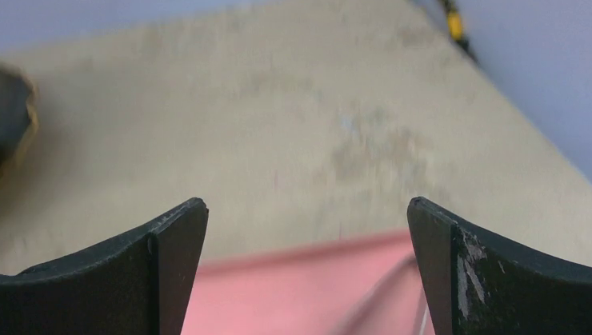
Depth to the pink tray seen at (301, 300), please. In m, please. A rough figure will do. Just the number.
0.21
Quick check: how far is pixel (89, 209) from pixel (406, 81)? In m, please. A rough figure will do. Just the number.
0.30
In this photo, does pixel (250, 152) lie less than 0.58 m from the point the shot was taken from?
Yes.
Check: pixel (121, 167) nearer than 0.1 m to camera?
No.
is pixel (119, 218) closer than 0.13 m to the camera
No.
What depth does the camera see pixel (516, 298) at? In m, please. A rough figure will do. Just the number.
0.07
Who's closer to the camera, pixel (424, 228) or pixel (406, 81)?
pixel (424, 228)
